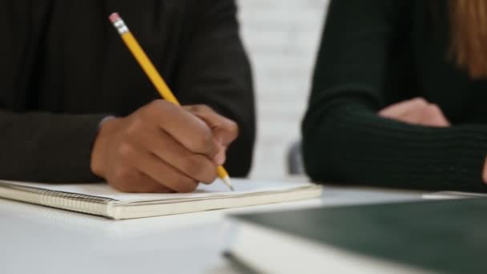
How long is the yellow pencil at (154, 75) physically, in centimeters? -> Estimated 18.0 centimeters.
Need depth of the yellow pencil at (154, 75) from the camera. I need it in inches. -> 27.4 inches, roughly.
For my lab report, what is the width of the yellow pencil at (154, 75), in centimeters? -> roughly 0.8 centimeters
